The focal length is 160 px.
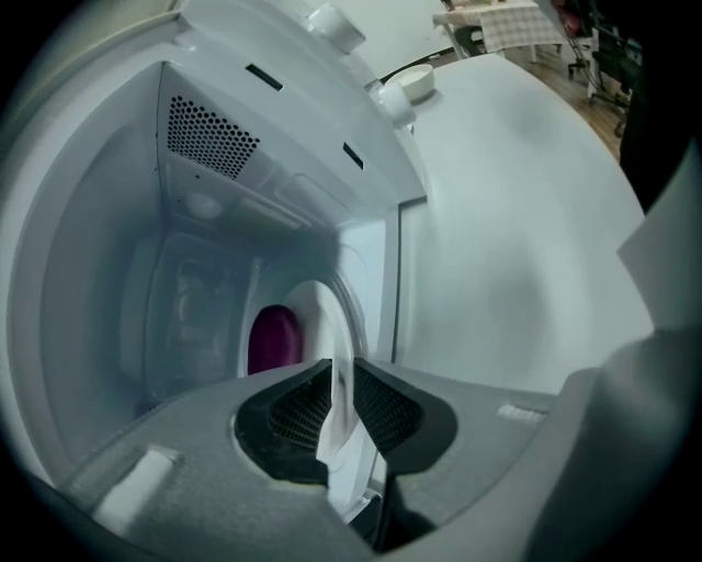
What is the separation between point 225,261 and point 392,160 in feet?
0.931

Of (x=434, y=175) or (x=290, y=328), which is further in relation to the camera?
(x=434, y=175)

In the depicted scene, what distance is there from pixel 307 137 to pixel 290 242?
0.133 m

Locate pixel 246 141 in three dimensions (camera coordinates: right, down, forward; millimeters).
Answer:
(-55, -76, 67)

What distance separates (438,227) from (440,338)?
0.365 feet

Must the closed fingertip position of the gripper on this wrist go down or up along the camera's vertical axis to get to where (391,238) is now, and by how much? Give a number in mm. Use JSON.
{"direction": "up", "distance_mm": 90}

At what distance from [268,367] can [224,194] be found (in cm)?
15.9

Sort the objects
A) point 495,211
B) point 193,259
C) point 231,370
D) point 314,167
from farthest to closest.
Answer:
1. point 231,370
2. point 193,259
3. point 495,211
4. point 314,167

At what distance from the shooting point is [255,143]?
6.9cm

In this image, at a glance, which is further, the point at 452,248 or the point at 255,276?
the point at 255,276

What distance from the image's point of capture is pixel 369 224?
0.143 meters

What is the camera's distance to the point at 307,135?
0.076 meters

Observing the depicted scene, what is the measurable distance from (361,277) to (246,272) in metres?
0.239

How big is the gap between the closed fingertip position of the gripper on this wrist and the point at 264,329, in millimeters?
89

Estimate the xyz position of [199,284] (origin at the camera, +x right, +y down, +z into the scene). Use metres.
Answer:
(-0.234, 0.009, 0.211)

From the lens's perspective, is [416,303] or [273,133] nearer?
[273,133]

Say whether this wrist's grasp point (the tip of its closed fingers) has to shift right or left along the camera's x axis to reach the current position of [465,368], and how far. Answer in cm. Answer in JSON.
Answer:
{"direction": "right", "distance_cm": 9.2}

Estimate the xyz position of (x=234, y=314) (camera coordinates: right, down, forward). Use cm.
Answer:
(-20.4, 6.4, 26.2)

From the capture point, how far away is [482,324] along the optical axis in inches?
4.50

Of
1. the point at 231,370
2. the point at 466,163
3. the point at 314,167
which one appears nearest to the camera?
the point at 314,167

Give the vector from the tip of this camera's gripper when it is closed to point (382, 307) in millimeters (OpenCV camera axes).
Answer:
(19, -31, 17)

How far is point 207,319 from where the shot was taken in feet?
0.732

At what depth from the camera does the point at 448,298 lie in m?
0.138

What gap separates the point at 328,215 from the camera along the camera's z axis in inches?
5.40

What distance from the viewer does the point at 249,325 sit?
10.22 inches

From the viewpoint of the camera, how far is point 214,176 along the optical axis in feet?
0.290

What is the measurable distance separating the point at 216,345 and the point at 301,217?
26.5cm
